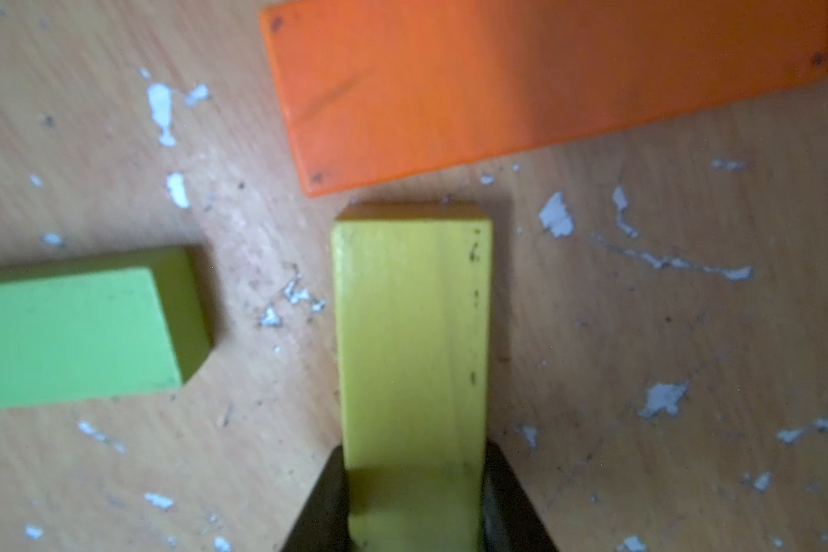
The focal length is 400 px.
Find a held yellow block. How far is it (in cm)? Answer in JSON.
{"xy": [412, 332], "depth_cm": 7.4}
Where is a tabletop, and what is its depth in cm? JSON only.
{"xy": [691, 318], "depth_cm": 8.9}
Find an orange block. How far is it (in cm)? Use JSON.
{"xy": [539, 61], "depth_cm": 6.5}
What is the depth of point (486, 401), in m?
0.078
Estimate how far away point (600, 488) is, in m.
0.099
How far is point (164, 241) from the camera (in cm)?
8.5
